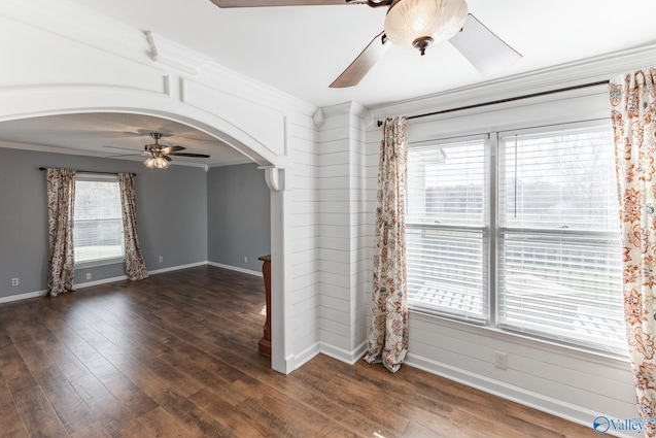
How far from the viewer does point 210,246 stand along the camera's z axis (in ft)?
24.4

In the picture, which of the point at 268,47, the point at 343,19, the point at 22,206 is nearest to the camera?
the point at 343,19

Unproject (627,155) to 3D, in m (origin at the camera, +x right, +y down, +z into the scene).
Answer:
(1.93, -0.41, 1.90)

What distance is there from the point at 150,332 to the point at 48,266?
10.3 ft

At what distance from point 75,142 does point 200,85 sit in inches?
163

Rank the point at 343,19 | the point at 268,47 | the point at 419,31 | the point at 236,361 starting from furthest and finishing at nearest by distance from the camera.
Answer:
1. the point at 236,361
2. the point at 268,47
3. the point at 343,19
4. the point at 419,31

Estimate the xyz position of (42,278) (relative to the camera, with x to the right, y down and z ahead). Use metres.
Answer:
(-4.96, 1.04, 5.11)

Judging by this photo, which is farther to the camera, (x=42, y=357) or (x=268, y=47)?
(x=42, y=357)

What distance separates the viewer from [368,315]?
3.17m

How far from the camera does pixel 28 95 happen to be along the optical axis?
132 centimetres

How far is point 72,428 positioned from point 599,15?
163 inches

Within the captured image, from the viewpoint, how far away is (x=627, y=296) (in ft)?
6.31

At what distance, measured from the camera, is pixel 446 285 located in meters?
2.73

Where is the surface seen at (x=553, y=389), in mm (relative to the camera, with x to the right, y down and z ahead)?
(1702, 1284, 2232)

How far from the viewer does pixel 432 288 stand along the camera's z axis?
2.80m

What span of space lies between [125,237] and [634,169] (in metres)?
7.37

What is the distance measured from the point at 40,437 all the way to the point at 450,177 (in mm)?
3647

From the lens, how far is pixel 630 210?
74.7 inches

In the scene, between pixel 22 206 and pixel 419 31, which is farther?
pixel 22 206

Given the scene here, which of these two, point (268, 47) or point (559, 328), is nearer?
point (268, 47)

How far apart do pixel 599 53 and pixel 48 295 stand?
7.66 metres

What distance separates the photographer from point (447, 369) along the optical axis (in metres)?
2.68

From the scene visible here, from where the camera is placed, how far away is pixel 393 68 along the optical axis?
2.11 m
